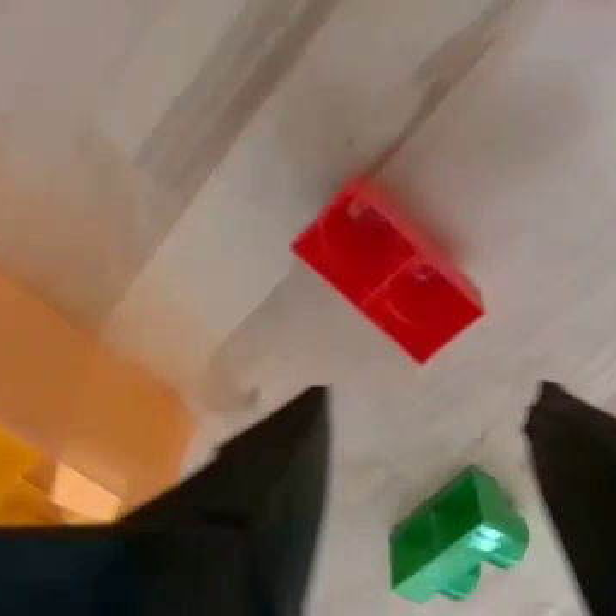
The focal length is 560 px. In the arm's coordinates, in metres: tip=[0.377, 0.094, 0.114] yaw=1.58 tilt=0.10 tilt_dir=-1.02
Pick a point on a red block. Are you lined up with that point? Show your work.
Red block: pixel (389, 272)
Going straight down, the gripper lands at: (427, 261)
Offset right in the image ≈ -0.012 m
Offset up in the image ≈ -0.004 m
Image right, in the arm's axes = (cos(yaw), sin(yaw)) = (cos(1.58), sin(1.58)) = (-0.009, 1.000)
Image up, in the arm's axes = (-sin(yaw), cos(yaw)) = (-1.000, -0.009)
Move = offset right × image right + offset up × image up = -0.012 × (-0.009, 1.000) + (-0.004) × (-1.000, -0.009) = (0.004, -0.012) m
Goal = tip + move = (0.377, 0.094) + (0.004, -0.012) = (0.381, 0.082) m
Distance to move = √(0.004² + (-0.012)²) = 0.013 m
Lined up (within 0.02 m)? 0.013 < 0.02, so yes
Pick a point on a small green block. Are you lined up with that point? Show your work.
Small green block: pixel (457, 534)
Going straight down, the gripper lands at: (427, 261)
Offset right in the image ≈ 0.019 m
Offset up in the image ≈ -0.121 m
Image right, in the arm's axes = (cos(yaw), sin(yaw)) = (cos(1.58), sin(1.58)) = (-0.009, 1.000)
Image up, in the arm's axes = (-sin(yaw), cos(yaw)) = (-1.000, -0.009)
Move = offset right × image right + offset up × image up = 0.019 × (-0.009, 1.000) + (-0.121) × (-1.000, -0.009) = (0.121, 0.020) m
Goal = tip + move = (0.377, 0.094) + (0.121, 0.020) = (0.498, 0.114) m
Distance to move = √(0.121² + 0.020²) = 0.123 m
Lined up (within 0.02 m)? 0.123 ≥ 0.02, so no
